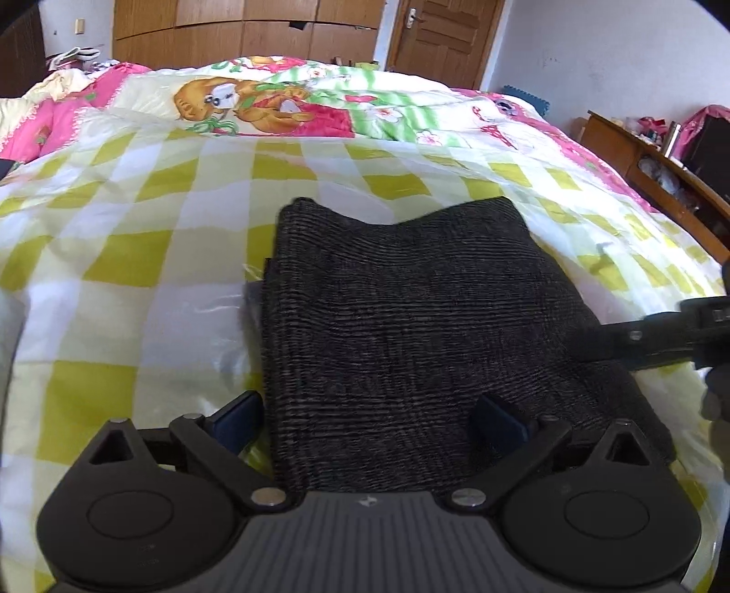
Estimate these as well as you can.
Tell me which of point (584,90) and point (89,377) sits nearer to the lens.

Of point (89,377) and point (584,90), the one nearer the lens is point (89,377).

What's the distance from my viewpoint to point (390,277)? Use cm.

From the viewpoint of this photo, point (390,277) is 17.4cm away.

what depth is point (534,451) at
Use cm.

The camera's distance to point (534,451) comes out to 7.6cm.

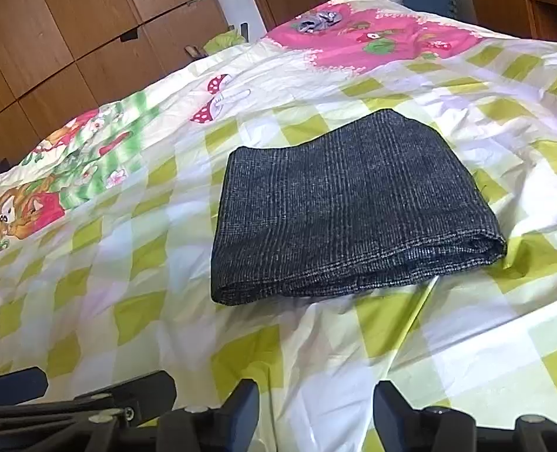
Tell me which of point (127,336) and point (12,31) sits nearer to the lens.

Of point (12,31) and point (127,336), the one nearer the lens is point (127,336).

What's the distance from my viewpoint to point (266,213)? Use cm.

From the viewpoint of this photo, point (266,213) is 38.0cm away.

what depth is point (368,316) at
Use cm.

The camera's distance to point (368,316) comes out to 27.3cm.

